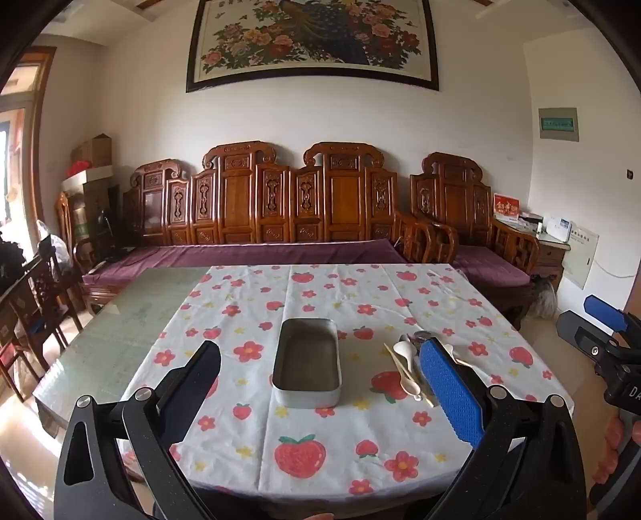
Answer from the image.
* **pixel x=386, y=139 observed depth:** 56.9 in.
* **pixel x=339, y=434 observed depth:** 13.5 in.
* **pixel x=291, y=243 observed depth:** 60.0 in.
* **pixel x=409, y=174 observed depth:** 60.4 in.
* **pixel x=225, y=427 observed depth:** 13.5 in.
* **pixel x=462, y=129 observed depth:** 54.1 in.
